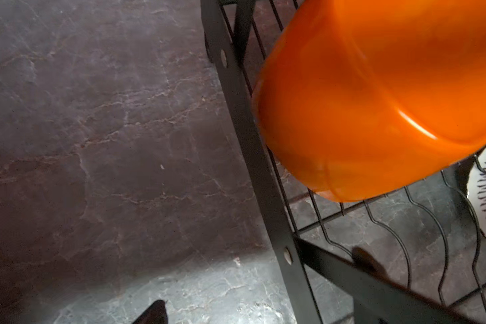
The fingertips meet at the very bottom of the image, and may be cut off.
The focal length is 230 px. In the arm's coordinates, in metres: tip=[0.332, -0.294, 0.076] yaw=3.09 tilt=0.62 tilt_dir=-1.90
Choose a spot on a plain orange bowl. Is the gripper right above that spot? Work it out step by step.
Plain orange bowl: pixel (394, 74)
Going straight down, the gripper lands at: (243, 272)
Offset right in the image ≈ 0.036 m
Offset up in the image ≈ 0.080 m
Image right, in the arm's axes = (cos(yaw), sin(yaw)) = (cos(3.09), sin(3.09)) = (-0.999, 0.052)
Image up, in the arm's axes = (-sin(yaw), cos(yaw)) = (-0.052, -0.999)
Move = offset right × image right + offset up × image up = 0.036 × (-0.999, 0.052) + 0.080 × (-0.052, -0.999) = (-0.040, -0.078) m
Target = tip + move = (0.332, -0.294) + (-0.040, -0.078) = (0.292, -0.372) m
Length of the move = √((-0.040)² + (-0.078)²) = 0.088 m
Lined up (within 0.02 m)? 0.088 ≥ 0.02, so no
